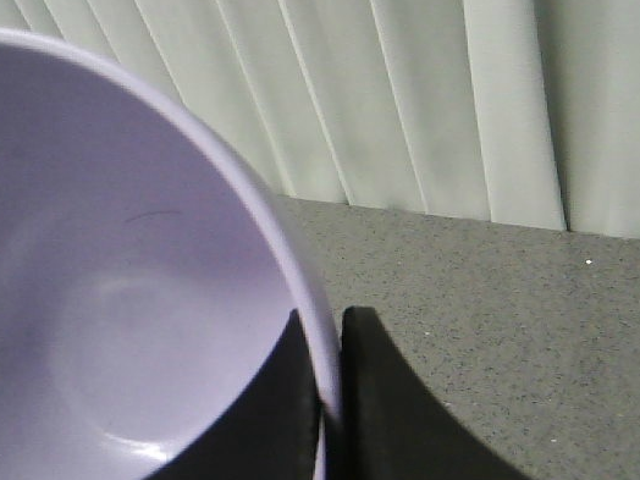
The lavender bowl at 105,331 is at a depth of 178 mm.
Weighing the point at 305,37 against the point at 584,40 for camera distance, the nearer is the point at 584,40.
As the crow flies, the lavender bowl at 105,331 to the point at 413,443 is 129 mm.
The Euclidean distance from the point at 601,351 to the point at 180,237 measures 520 mm.
